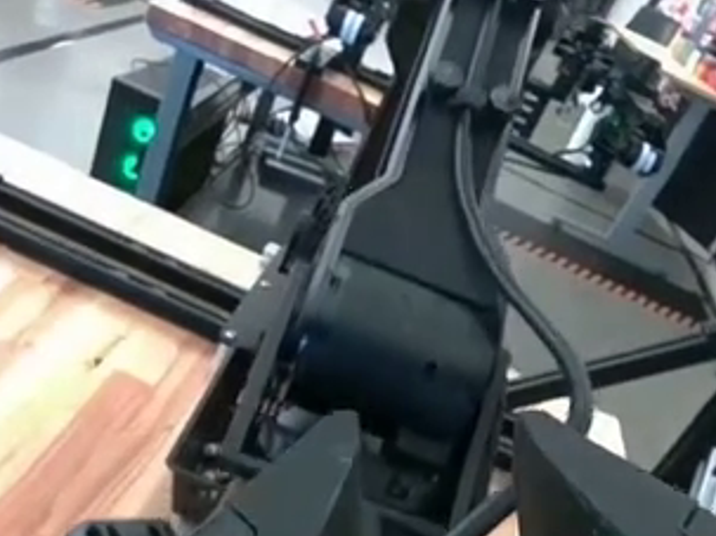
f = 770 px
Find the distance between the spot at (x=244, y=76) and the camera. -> 1.64 m.
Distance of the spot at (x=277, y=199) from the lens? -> 2.85 m.
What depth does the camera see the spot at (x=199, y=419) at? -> 0.52 m.
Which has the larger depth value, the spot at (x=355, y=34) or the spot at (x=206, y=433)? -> The spot at (x=355, y=34).
